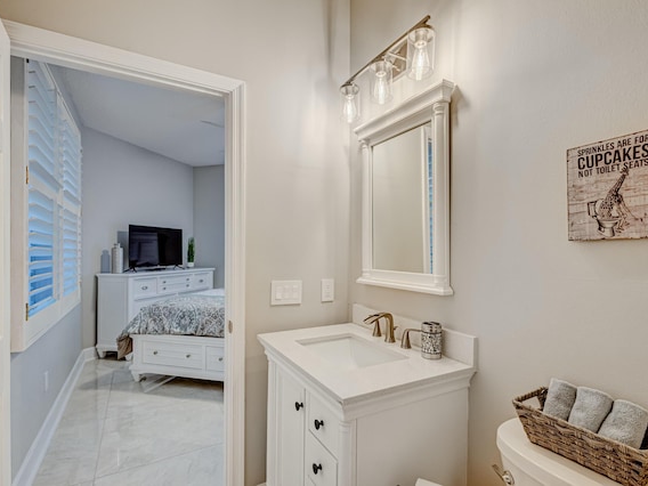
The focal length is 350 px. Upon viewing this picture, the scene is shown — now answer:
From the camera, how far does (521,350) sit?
1.12m

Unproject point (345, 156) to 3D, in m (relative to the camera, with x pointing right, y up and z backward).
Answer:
(0.13, 0.50, -2.04)

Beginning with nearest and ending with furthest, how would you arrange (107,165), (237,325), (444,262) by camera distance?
(444,262)
(237,325)
(107,165)

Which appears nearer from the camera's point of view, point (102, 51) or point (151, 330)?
point (102, 51)

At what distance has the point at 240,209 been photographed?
1.77 meters

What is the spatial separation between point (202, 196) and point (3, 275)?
15.7 ft

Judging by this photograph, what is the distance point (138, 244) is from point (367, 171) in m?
4.07

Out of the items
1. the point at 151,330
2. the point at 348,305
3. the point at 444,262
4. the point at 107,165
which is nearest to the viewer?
the point at 444,262

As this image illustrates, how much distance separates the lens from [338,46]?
205cm

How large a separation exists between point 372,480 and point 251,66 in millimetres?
1871

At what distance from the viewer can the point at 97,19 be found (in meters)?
1.50

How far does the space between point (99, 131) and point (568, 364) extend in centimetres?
520

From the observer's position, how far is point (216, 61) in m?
1.73

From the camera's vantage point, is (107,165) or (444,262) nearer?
(444,262)

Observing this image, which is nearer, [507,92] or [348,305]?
[507,92]

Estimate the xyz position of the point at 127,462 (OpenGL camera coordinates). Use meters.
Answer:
(-1.24, -1.39, -2.28)

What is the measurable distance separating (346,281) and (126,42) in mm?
1558

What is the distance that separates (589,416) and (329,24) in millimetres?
2160

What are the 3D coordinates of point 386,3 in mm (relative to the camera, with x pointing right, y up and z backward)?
(322, 1226, -1788)

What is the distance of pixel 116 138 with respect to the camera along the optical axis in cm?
469

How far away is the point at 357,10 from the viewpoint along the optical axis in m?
2.02

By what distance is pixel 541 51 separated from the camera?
107cm

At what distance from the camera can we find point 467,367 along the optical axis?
4.13ft
